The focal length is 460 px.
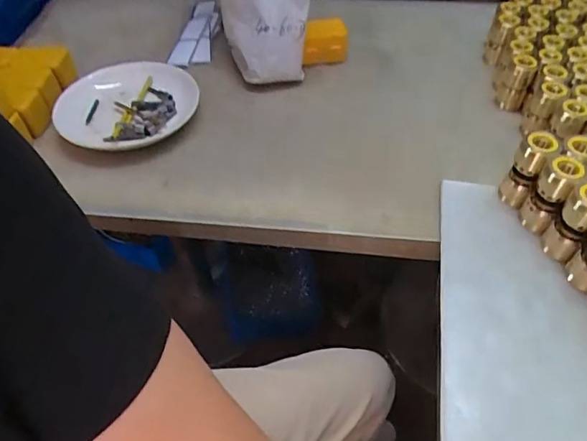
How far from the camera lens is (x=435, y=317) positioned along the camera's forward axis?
3.753 feet

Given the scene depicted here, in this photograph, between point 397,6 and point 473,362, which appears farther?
point 397,6

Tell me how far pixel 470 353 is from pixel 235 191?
33.2 cm

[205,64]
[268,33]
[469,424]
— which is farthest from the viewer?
[205,64]

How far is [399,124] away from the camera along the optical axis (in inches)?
31.77

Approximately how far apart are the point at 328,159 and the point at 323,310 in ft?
2.354

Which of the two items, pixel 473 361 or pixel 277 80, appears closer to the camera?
pixel 473 361

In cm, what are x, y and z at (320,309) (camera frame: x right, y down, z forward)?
(7.2, 24.1, 124.6)

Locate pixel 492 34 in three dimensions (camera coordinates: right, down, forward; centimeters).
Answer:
(32.9, -30.7, 76.6)

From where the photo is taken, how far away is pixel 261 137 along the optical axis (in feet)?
2.119

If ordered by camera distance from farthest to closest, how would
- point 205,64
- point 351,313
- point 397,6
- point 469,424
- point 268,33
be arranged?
1. point 351,313
2. point 397,6
3. point 205,64
4. point 268,33
5. point 469,424

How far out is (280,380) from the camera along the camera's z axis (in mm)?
625

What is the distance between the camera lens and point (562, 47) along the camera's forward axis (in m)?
0.681

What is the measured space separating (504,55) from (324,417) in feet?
1.952

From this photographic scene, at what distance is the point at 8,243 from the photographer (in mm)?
271

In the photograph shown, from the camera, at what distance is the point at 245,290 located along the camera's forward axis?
1.276m

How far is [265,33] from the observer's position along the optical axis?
662mm

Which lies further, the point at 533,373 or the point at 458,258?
the point at 458,258

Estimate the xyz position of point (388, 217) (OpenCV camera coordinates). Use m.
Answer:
(0.117, -0.003, 0.570)

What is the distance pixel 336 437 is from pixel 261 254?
0.620 m

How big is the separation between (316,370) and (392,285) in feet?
1.735

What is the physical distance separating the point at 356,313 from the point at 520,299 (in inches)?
29.78

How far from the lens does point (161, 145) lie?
644 millimetres
